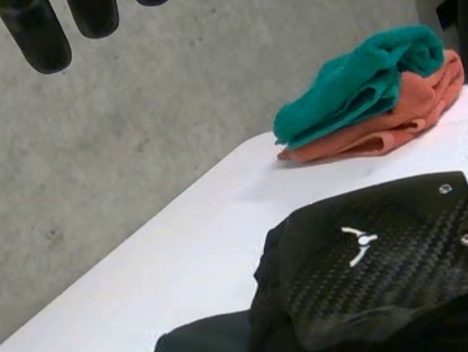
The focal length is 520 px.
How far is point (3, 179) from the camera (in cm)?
68.6
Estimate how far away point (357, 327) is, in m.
0.202
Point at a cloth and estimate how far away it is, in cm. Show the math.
Location: (356, 85)
Endpoints: (276, 134), (437, 39)
Span in the image = sqrt((437 - 276)^2 + (134 - 39)^2) = 187 px
True span: about 23.4 cm
Distance = focal length * true span / span in the image = 520 * 23.4 / 187 = 65.1 cm
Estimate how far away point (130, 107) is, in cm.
83.7
